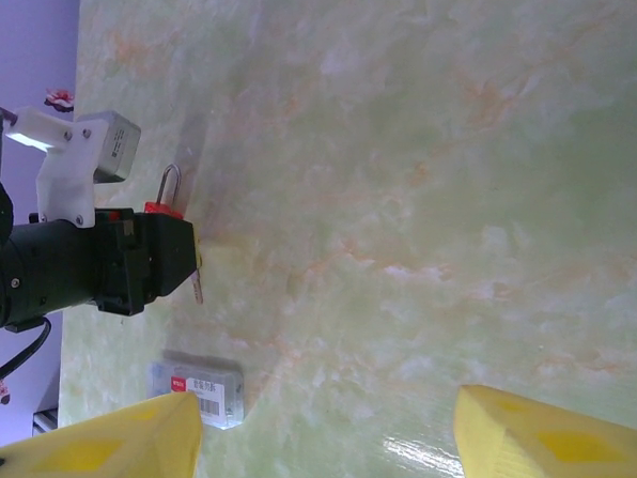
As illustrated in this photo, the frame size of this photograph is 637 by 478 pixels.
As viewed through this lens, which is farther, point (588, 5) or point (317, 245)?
point (317, 245)

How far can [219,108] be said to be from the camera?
36.7 centimetres

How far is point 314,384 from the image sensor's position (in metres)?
0.279

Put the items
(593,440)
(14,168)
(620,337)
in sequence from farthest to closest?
1. (14,168)
2. (620,337)
3. (593,440)

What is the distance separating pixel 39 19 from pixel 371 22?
0.638m

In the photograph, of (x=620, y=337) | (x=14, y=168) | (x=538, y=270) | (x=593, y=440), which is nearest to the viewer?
(x=593, y=440)

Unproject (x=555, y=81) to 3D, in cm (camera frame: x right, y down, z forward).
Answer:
(11.2, -7.4, 19.6)

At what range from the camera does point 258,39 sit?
13.31 inches

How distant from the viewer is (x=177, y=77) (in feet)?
1.363

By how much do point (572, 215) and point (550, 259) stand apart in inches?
0.86

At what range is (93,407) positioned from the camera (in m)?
0.504

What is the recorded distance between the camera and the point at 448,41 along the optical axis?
0.232 metres

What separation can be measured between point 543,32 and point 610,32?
2.8cm

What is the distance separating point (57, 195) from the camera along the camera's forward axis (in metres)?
0.269

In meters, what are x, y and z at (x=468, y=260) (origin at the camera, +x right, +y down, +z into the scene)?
(0.079, 0.011, 0.217)

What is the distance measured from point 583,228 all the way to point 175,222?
0.247 m

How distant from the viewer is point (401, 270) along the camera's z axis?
24.3 cm

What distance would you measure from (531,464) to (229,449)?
32.2 centimetres

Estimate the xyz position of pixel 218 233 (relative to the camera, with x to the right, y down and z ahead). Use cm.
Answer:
(-8.6, -0.4, 35.7)

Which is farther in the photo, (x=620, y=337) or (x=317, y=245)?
(x=317, y=245)

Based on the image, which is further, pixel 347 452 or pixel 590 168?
pixel 347 452

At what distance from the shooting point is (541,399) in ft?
0.628

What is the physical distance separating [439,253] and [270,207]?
5.48 inches
